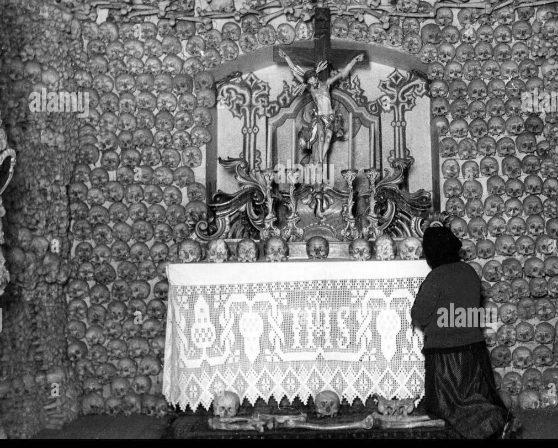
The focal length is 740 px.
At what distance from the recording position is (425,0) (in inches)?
272

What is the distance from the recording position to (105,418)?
20.9 ft

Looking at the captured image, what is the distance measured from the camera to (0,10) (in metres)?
5.76

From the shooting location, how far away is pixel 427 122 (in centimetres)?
702

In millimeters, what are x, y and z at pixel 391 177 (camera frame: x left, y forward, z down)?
(-979, 6461, -410)

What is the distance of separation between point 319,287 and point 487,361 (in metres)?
1.30

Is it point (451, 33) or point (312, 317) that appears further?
point (451, 33)

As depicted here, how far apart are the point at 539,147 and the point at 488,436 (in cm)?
298

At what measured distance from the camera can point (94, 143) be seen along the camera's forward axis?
6799mm

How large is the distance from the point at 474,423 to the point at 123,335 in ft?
10.5

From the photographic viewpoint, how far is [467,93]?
6840 millimetres

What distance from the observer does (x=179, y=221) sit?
675 centimetres

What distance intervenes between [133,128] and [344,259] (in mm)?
2405

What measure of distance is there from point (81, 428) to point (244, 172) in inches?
97.6

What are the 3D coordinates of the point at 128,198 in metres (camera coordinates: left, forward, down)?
(1.36, 6.79, -0.23)

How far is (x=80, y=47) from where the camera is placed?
6764 mm

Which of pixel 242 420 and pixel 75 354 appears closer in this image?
pixel 242 420

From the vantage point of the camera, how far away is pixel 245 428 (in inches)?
206

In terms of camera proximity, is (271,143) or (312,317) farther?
(271,143)

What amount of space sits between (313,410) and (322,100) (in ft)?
8.98

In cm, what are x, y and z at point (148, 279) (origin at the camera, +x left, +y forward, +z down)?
(116, 671, 50)
